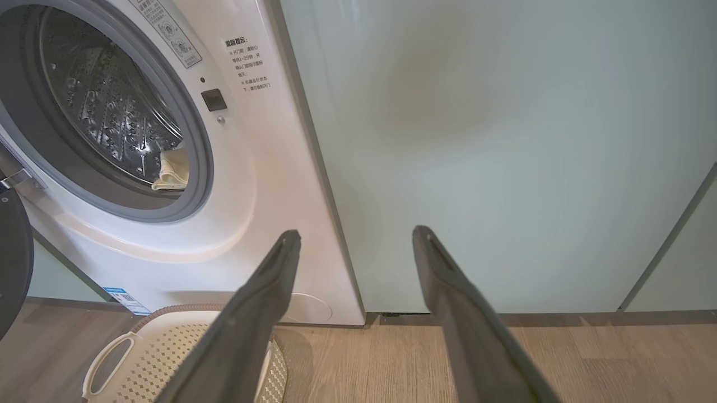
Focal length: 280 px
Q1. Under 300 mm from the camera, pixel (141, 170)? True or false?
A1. False

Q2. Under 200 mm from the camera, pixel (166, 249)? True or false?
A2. False

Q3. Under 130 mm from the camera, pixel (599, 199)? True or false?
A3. False

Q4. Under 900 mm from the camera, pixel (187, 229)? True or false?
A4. True

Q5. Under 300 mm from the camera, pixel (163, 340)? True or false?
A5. False

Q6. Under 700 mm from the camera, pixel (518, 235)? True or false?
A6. True

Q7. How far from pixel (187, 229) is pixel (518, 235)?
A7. Around 501 mm

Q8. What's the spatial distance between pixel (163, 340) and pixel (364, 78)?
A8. Around 613 mm

